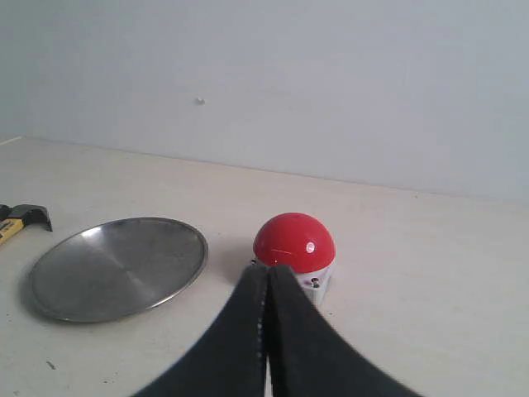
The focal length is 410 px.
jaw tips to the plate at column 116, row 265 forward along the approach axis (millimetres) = 338
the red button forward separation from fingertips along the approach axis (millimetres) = 278
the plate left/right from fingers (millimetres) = 179 left
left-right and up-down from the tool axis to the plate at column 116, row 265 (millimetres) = 179 left, then 197 down
